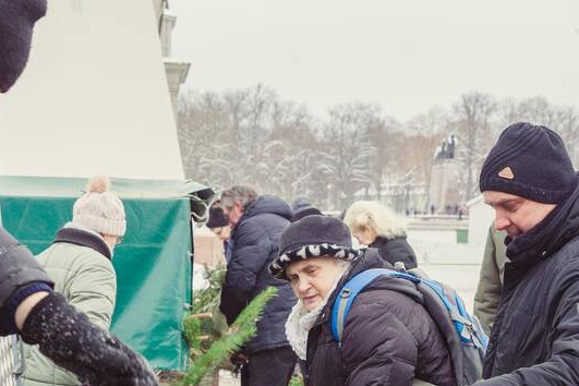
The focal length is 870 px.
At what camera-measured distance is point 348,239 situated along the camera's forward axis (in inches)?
148

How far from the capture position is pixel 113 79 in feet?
34.8

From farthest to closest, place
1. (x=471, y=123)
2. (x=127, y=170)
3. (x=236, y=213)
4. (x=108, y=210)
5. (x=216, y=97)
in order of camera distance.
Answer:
(x=471, y=123) → (x=216, y=97) → (x=127, y=170) → (x=236, y=213) → (x=108, y=210)

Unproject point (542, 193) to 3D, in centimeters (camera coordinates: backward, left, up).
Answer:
(-293, -86, 0)

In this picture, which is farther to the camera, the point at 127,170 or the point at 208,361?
the point at 127,170

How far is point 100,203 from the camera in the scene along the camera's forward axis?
17.1 feet

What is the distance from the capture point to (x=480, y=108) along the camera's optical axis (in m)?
68.9

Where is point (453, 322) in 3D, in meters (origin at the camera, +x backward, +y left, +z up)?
(-3.47, -0.66, -0.52)

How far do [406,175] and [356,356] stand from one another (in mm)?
72748

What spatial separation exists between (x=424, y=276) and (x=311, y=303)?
561 mm

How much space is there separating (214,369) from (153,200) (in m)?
7.09

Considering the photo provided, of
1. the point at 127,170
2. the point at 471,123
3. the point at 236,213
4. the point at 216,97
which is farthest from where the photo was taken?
the point at 471,123

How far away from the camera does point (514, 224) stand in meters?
3.02

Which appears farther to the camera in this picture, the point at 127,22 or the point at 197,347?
the point at 127,22

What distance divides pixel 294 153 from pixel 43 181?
54.7m

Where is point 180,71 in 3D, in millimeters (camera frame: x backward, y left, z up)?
(-23783, 2911, 3228)

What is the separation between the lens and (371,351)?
3.18 m

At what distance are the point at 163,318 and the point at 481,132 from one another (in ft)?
208

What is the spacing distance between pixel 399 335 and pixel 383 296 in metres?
0.18

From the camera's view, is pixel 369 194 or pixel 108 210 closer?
pixel 108 210

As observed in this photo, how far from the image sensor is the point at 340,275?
3600 mm

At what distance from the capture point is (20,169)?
935 centimetres

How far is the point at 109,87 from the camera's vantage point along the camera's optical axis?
34.7 ft
